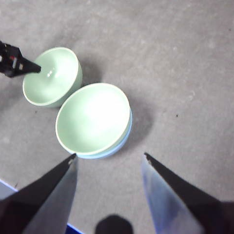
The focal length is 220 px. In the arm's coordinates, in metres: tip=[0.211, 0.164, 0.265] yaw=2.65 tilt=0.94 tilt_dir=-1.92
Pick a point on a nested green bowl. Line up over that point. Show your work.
Nested green bowl: pixel (92, 117)
Where the gripper would land: (139, 217)
Error right in the picture: about -0.075 m
Error up in the picture: about 0.172 m
Picture right, in the arm's axes = (cos(yaw), sin(yaw)) = (cos(2.65), sin(2.65)) = (-0.882, 0.472)
Picture up, in the arm's axes = (-sin(yaw), cos(yaw)) = (-0.472, -0.882)
Move = error right * picture right + error up * picture up = -0.075 * (-0.882, 0.472) + 0.172 * (-0.472, -0.882) = (-0.015, -0.187) m
Goal = tip + move = (0.211, 0.164) + (-0.015, -0.187) = (0.196, -0.023) m
Length of the move = sqrt((-0.015)^2 + (-0.187)^2) = 0.188 m
Already lined up (within 0.02 m)? 0.188 >= 0.02, so no
